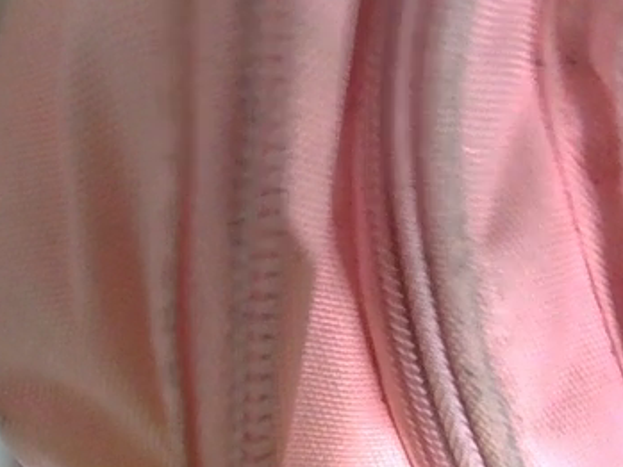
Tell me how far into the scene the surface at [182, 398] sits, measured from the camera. The camera is 75 millimetres from the surface at [182, 398].
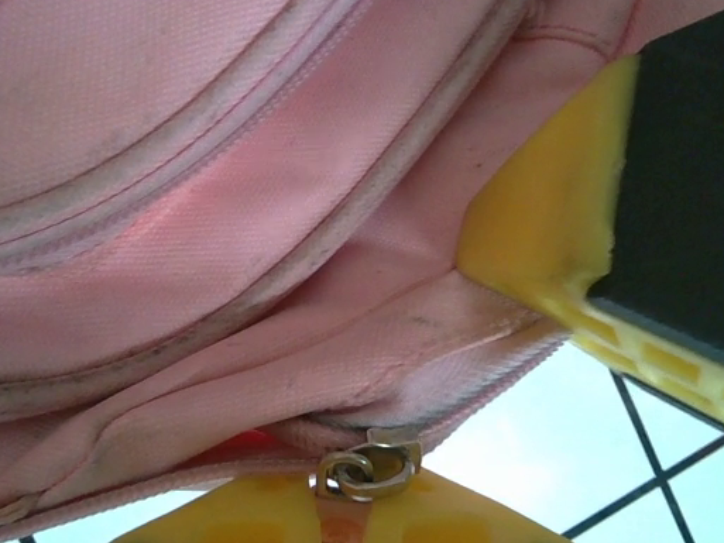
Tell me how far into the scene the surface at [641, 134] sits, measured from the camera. The camera is 74 millimetres from the surface at [641, 134].
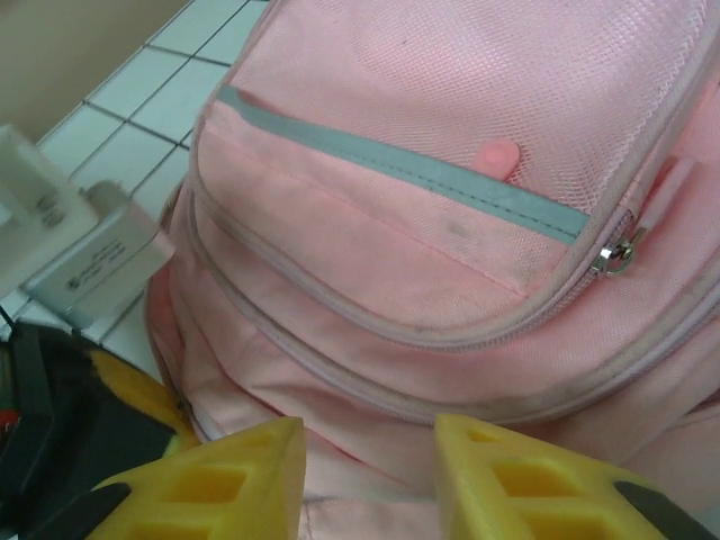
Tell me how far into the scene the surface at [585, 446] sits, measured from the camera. The camera is 128 millimetres from the surface at [585, 446].
